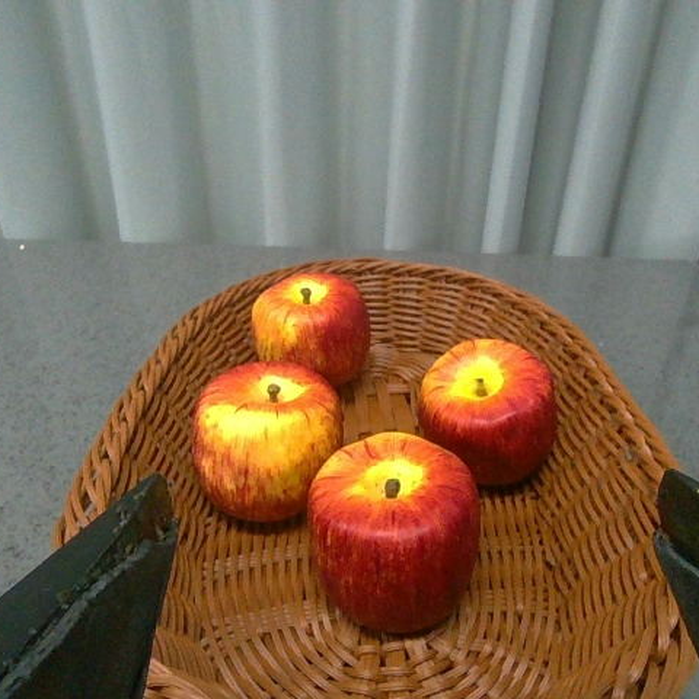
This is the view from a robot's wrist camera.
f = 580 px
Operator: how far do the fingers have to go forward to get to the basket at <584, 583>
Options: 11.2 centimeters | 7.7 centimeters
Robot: 7.7 centimeters
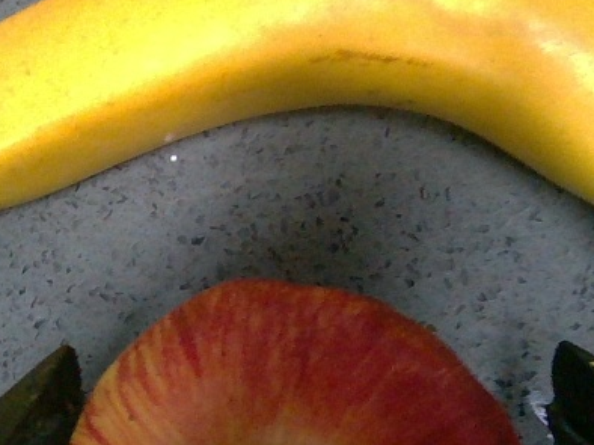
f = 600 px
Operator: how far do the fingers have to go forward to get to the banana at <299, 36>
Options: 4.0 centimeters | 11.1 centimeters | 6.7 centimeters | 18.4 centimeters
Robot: 4.0 centimeters
